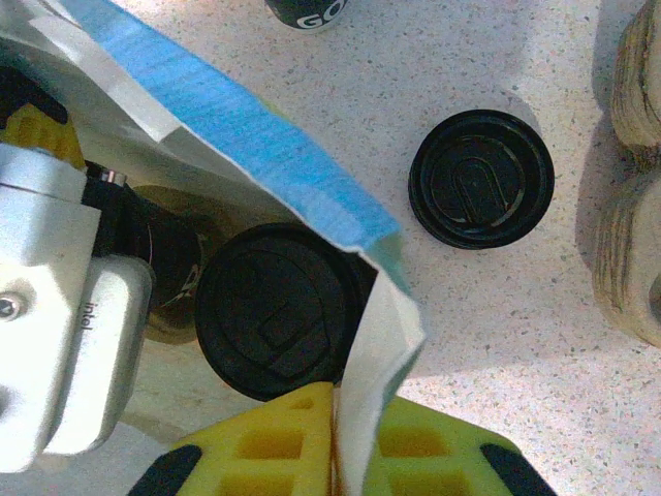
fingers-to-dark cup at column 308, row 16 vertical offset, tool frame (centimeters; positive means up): 10
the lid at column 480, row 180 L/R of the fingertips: right
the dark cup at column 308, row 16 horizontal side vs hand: left
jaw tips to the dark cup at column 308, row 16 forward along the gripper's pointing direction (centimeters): 27
